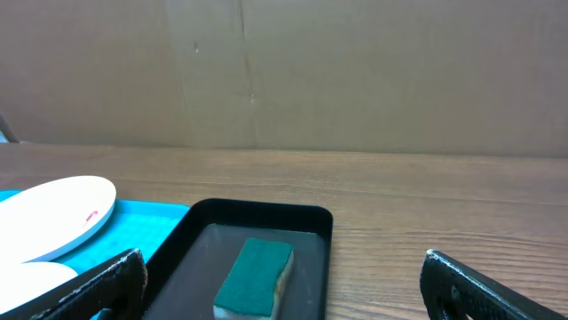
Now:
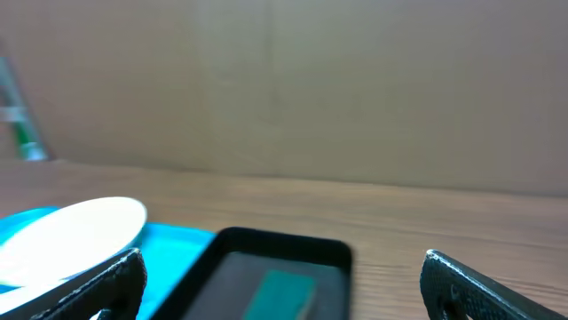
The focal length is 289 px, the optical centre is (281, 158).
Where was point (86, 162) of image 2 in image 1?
[52, 142]
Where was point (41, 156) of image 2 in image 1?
[3, 139]
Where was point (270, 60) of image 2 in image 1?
[241, 23]
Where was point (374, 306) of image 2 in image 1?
[354, 267]
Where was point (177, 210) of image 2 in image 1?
[152, 186]
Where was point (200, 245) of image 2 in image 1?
[176, 219]
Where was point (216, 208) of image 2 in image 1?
[193, 182]
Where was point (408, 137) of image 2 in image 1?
[387, 101]
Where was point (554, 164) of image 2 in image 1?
[526, 122]
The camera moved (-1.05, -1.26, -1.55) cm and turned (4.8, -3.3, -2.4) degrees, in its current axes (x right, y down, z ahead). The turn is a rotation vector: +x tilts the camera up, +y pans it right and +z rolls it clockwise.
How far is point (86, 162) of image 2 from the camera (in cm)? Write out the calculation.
In image 1: (52, 142)
Lens distortion: small
Corrected for the turn = (52, 142) rotated by (-4.8, 3.3, 2.4) degrees = (79, 158)
Parallax in x = 79 - 86 = -7 px, too small to triangulate
Depth by eye ≈ 84.0 cm
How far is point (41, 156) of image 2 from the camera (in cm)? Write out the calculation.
In image 1: (3, 139)
Lens distortion: small
Corrected for the turn = (3, 139) rotated by (-4.8, 3.3, 2.4) degrees = (35, 153)
Parallax in x = 35 - 41 = -6 px, too small to triangulate
Depth by eye ≈ 89.2 cm
